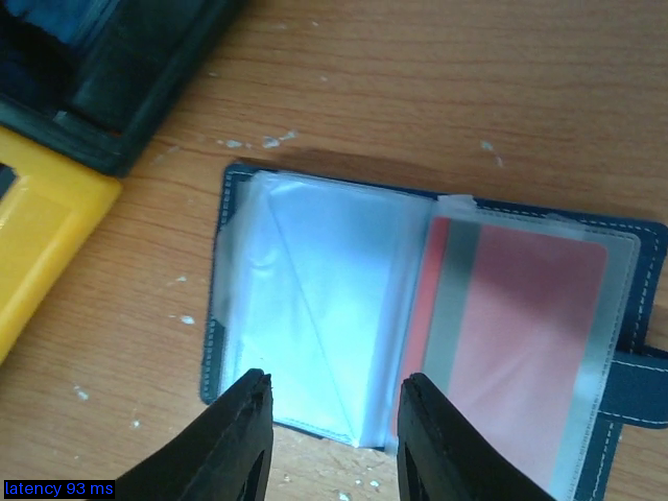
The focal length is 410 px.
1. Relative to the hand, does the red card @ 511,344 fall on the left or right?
Hmm, right.
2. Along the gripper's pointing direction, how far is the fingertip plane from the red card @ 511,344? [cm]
3.3 centimetres in the pointing direction.
